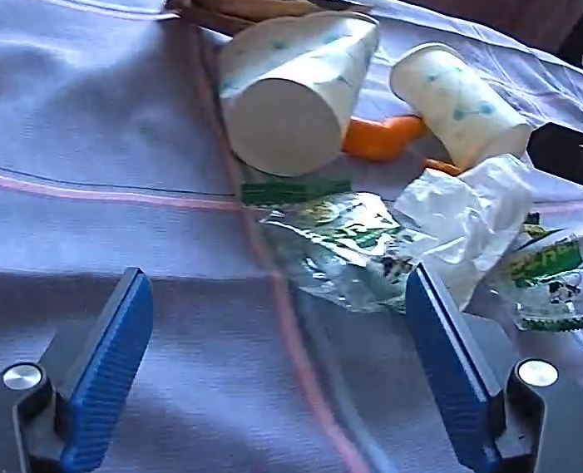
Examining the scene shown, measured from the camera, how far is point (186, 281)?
0.592 ft

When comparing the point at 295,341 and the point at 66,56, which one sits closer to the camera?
the point at 295,341

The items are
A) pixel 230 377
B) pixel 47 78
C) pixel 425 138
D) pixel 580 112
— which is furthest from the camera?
pixel 580 112

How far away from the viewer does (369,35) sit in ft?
0.793

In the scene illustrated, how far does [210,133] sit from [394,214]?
0.308 feet

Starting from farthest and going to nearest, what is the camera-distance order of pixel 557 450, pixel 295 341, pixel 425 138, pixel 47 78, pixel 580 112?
pixel 580 112 → pixel 425 138 → pixel 47 78 → pixel 295 341 → pixel 557 450

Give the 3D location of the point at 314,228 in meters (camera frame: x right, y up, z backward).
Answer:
(0.009, 0.003, -0.202)

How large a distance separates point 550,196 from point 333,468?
27.7cm

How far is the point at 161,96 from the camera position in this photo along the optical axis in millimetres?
239

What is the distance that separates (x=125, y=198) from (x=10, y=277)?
60 mm

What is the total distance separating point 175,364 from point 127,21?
205mm

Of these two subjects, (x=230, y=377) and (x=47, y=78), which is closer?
(x=230, y=377)

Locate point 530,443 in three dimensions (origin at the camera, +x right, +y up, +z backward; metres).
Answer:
(0.037, -0.034, -0.070)

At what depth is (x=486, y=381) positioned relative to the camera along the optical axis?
3.26 inches

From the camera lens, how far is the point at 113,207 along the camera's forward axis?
187 millimetres

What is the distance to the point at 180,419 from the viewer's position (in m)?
0.148

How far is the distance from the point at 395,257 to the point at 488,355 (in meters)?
0.105

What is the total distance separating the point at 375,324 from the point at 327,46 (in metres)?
0.127

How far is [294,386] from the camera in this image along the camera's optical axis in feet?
0.566

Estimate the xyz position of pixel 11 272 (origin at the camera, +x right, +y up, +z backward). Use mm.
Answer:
(-90, -15, -148)

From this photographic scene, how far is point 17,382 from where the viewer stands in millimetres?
74

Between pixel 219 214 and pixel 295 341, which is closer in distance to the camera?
pixel 295 341

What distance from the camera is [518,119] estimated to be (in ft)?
0.900
